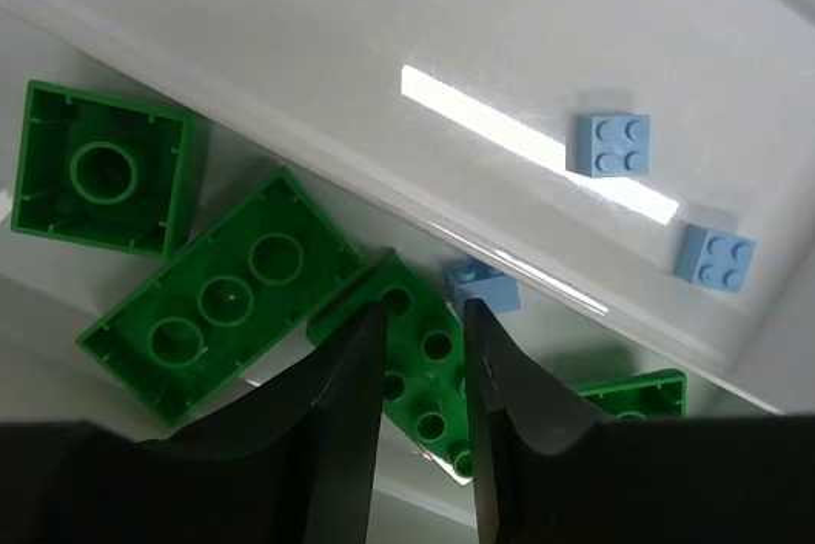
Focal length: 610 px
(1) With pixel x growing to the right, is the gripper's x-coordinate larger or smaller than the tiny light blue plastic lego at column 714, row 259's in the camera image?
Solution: Smaller.
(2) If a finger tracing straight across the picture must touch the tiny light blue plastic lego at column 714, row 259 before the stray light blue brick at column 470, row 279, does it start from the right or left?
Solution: Right.
